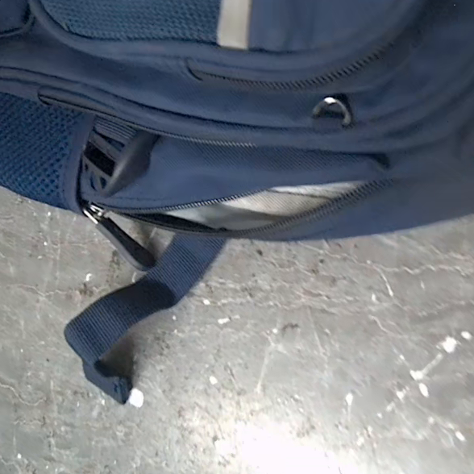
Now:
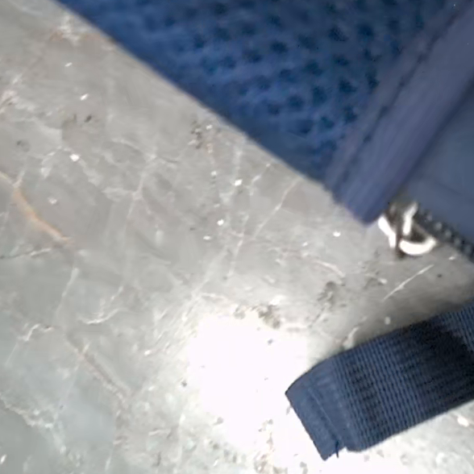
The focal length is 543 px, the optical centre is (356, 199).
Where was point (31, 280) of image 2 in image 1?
out of view
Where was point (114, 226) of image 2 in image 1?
out of view
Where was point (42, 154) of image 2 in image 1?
out of view
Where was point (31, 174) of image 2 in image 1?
out of view
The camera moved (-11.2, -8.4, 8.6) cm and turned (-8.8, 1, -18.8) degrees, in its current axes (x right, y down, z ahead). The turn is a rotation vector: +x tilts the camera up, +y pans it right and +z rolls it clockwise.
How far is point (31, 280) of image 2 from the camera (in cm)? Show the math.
In image 1: out of view, so can't triangulate
Depth ≈ 21.7 cm
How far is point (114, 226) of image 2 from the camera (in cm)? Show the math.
In image 1: out of view, so can't triangulate
Depth ≈ 20.7 cm
